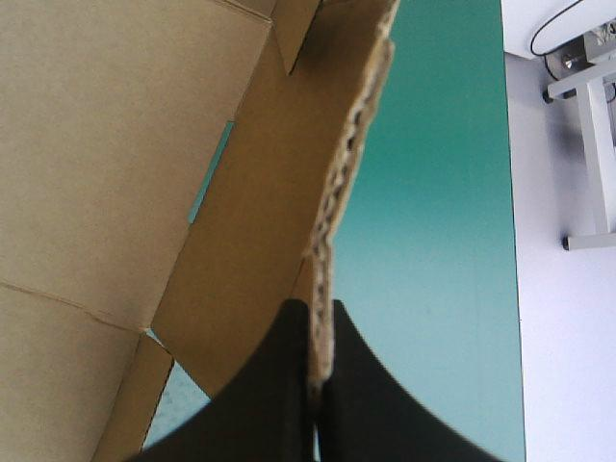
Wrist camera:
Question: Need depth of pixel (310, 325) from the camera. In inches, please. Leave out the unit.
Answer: 4.0

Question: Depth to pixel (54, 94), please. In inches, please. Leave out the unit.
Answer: 9.8

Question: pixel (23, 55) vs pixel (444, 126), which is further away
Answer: pixel (444, 126)

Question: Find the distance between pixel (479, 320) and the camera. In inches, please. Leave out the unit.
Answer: 16.5

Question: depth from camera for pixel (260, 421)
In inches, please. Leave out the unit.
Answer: 2.7

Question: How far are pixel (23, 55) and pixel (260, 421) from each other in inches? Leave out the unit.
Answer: 9.9

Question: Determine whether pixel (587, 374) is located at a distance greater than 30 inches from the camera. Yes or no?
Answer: Yes

